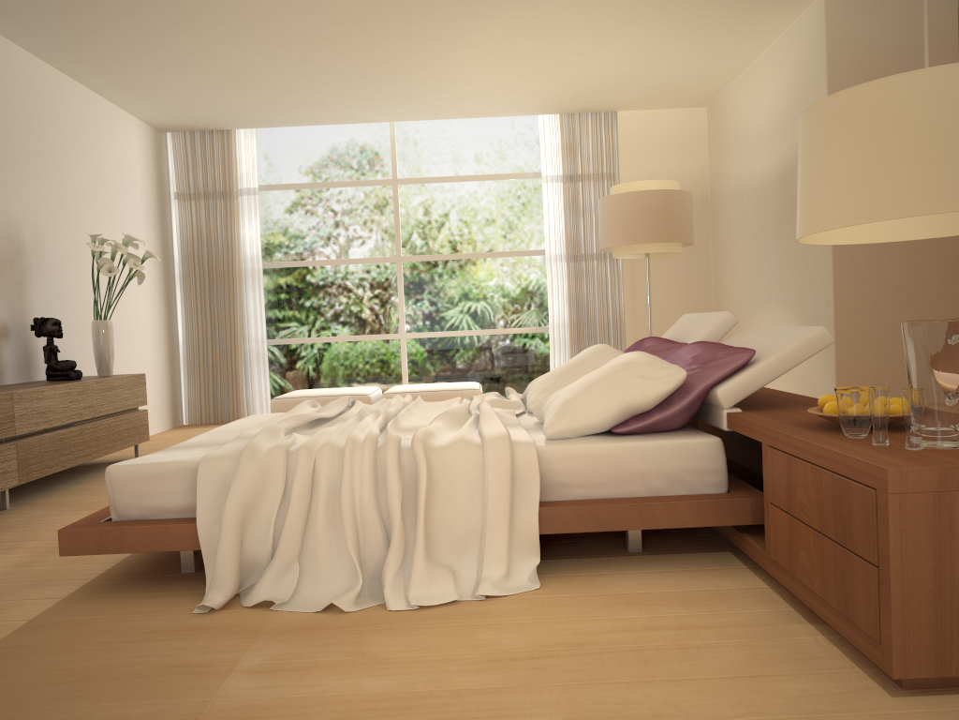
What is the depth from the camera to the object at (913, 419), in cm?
211.9
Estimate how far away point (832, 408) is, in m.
2.56
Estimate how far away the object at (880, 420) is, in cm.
220.8
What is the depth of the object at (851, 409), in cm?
236.4
